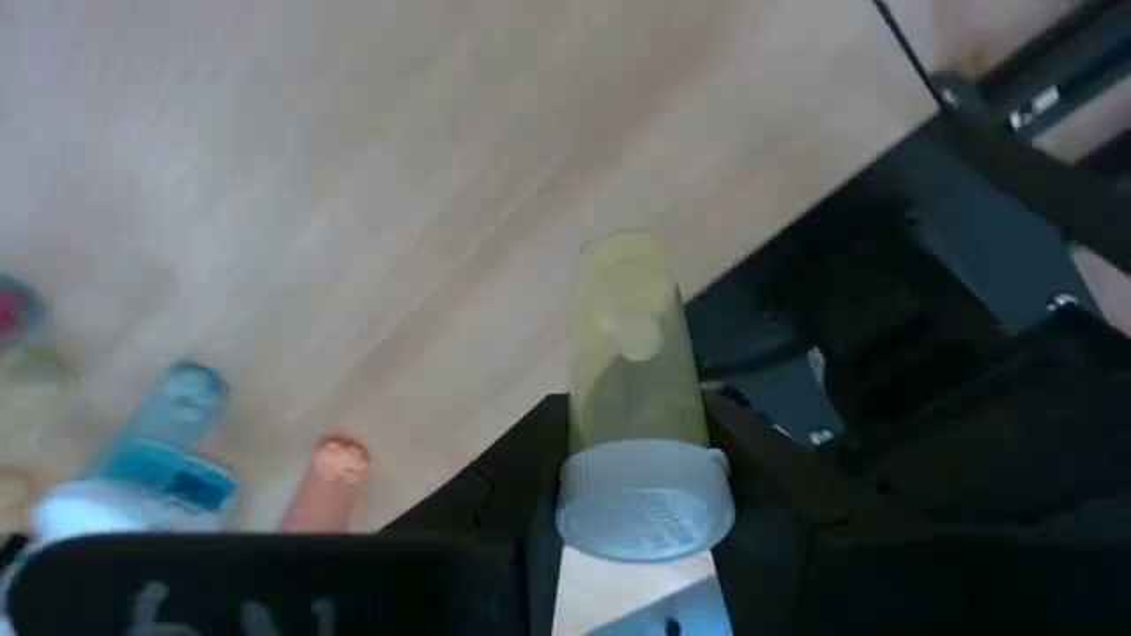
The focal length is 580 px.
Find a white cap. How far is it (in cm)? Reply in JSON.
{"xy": [645, 504], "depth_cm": 8.1}
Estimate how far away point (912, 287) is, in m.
0.171
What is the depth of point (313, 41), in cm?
14.4
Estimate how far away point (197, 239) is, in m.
0.179
